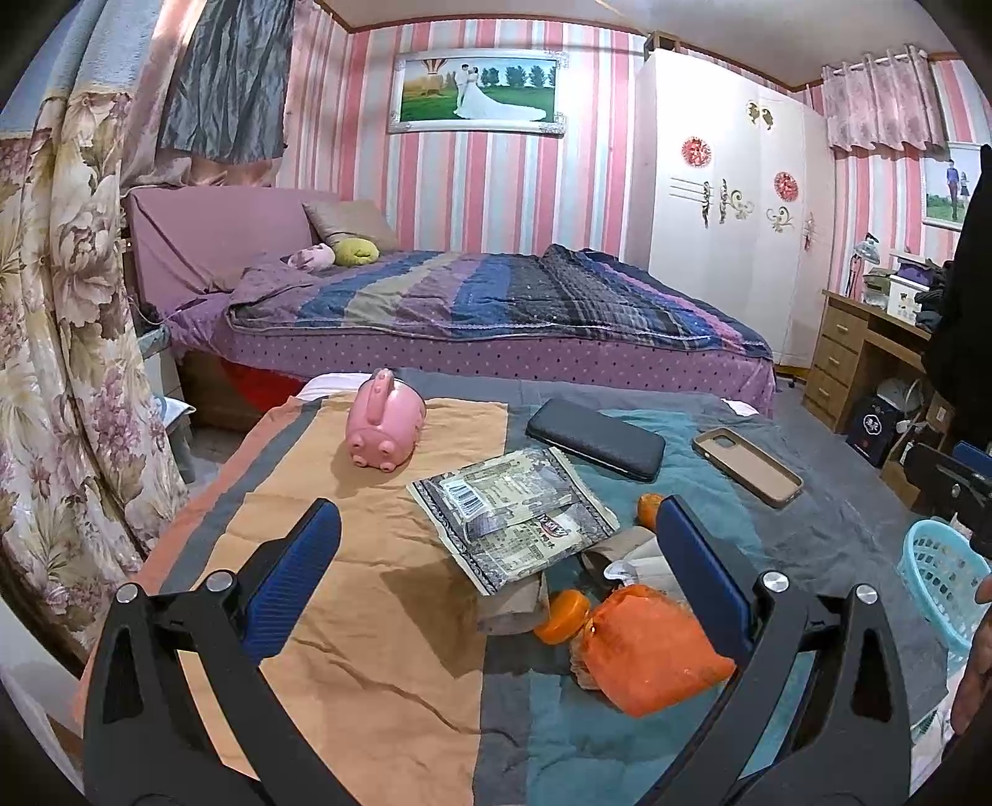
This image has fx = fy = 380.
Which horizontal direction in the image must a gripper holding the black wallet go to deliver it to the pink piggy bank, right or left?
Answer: left
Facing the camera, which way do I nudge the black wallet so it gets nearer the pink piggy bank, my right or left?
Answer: right
